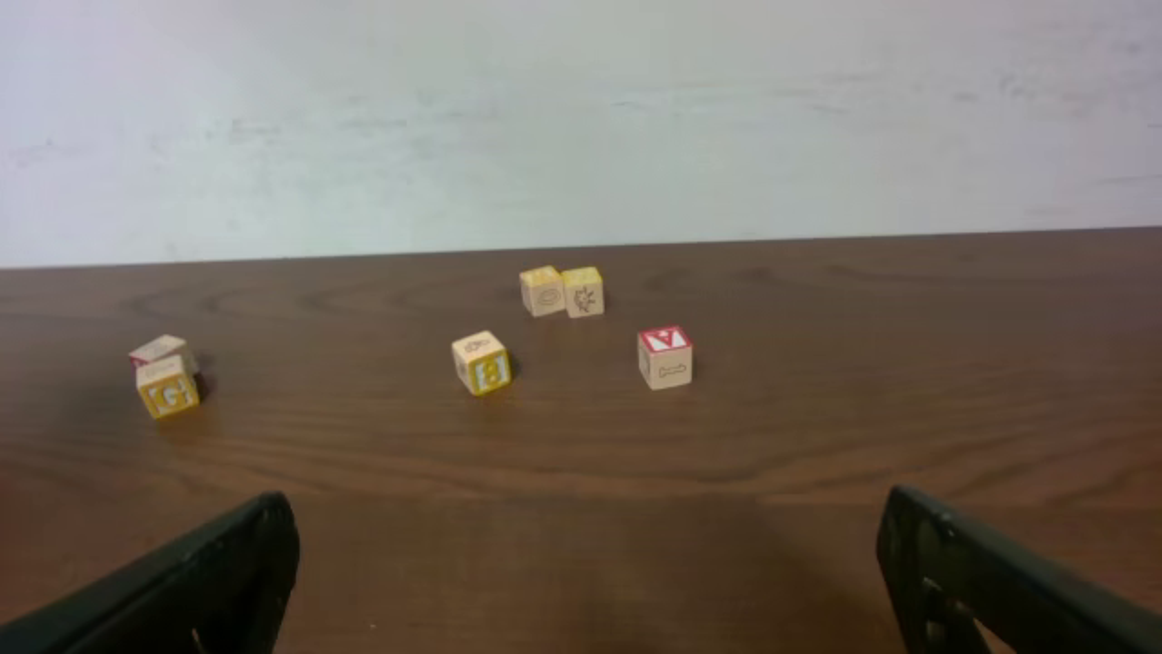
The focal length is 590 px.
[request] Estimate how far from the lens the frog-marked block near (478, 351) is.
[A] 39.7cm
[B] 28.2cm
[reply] [A] 39.7cm
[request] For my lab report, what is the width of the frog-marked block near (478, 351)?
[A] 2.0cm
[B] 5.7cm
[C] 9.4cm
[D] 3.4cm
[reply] [D] 3.4cm
